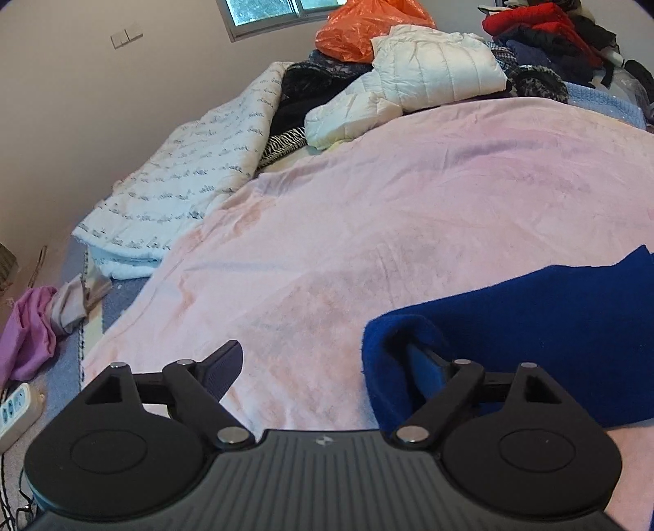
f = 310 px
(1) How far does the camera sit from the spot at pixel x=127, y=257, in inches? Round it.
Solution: 17 inches
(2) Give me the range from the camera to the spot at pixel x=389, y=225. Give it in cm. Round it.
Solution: 28 centimeters
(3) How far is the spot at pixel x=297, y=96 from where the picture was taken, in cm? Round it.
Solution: 71 centimeters
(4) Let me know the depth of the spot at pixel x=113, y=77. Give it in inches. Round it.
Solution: 43 inches
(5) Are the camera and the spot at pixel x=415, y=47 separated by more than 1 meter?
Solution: no
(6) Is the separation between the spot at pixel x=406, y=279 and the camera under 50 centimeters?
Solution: yes
